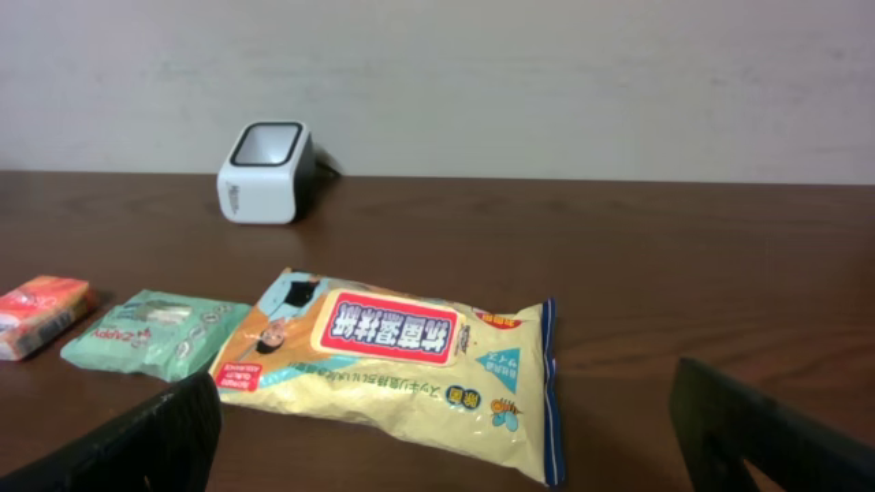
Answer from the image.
### left/right distance from the fingertips to the mint-green packet
[cm]
19.1 centimeters left

### how far is the yellow pack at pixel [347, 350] off the gripper centerline, left or right, in cm?
5.3 centimeters left

### How far must the end effector move forward until its tips are level with the mint-green packet, in cm?
Approx. 17.7 centimeters

### Tell me the along-axis distance from the gripper's tips to the yellow pack. [cm]
Approx. 14.7 centimeters

